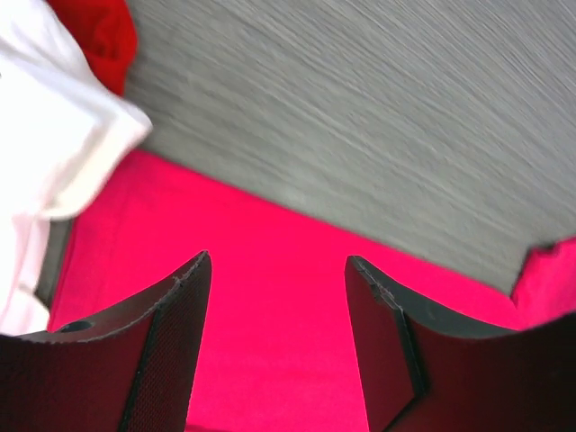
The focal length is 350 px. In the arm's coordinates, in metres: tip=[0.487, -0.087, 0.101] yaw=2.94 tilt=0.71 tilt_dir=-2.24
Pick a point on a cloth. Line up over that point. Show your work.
Cloth: at (67, 134)
Where the gripper would land: (234, 215)
Gap right in the picture ~ -0.078 m
Gap up in the picture ~ 0.052 m
Picture right, in the arm's axes = (cos(yaw), sin(yaw)) = (cos(2.94), sin(2.94)) = (-0.980, 0.200)
Picture up, in the arm's axes = (-sin(yaw), cos(yaw)) = (-0.200, -0.980)
Move = gap right * picture right + gap up * picture up = -0.078 * (-0.980, 0.200) + 0.052 * (-0.200, -0.980) = (0.066, -0.067) m
Target = tip + move = (0.487, -0.087) + (0.066, -0.067) = (0.553, -0.154) m
Length of the move = sqrt(0.066**2 + (-0.067)**2) = 0.094 m
Already lined up (within 0.02 m)? 0.094 >= 0.02, so no
